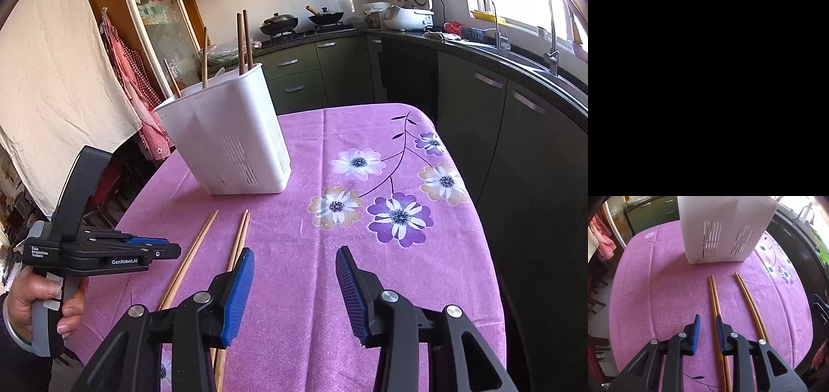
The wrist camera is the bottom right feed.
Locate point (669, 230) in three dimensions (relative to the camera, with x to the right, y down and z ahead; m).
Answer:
(-0.124, -0.211, 0.230)

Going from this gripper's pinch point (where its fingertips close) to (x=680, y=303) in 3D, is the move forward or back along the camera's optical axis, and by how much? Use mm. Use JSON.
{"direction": "forward", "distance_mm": 19}

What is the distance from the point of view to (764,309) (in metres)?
0.16

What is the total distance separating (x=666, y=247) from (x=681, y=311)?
169 millimetres

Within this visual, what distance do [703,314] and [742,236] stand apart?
5.68 inches

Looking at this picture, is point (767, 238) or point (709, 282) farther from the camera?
point (767, 238)

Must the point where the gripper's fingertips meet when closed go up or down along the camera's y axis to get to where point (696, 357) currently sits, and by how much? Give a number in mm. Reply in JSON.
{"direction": "down", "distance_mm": 63}

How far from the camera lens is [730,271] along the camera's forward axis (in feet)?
0.59

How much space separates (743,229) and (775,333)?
20.0 centimetres

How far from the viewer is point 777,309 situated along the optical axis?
6.22 inches

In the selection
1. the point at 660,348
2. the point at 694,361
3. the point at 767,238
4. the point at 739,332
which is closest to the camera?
the point at 660,348

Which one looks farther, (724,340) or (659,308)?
(659,308)

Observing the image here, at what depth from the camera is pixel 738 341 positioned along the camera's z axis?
0.07 m

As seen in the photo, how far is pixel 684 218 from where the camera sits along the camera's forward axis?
3.23 inches

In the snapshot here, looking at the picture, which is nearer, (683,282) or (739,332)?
(739,332)

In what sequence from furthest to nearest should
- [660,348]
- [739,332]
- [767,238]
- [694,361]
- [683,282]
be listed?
[767,238] → [683,282] → [739,332] → [694,361] → [660,348]

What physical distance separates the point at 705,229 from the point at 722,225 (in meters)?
0.02

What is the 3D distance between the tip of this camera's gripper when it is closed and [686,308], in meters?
0.04

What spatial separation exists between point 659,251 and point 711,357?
25.0 centimetres

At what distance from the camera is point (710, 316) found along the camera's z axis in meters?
0.15

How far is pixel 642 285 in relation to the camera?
15.6 centimetres

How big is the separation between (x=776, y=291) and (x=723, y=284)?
0.13 metres

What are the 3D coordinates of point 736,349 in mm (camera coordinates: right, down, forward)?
(23, 43, 61)

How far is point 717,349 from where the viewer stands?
0.13 meters

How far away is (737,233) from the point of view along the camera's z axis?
115mm

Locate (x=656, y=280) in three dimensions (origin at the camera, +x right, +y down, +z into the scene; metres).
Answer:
(-0.101, -0.028, 0.162)

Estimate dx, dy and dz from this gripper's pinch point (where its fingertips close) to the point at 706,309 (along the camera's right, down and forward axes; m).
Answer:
(-0.001, -0.011, 0.019)
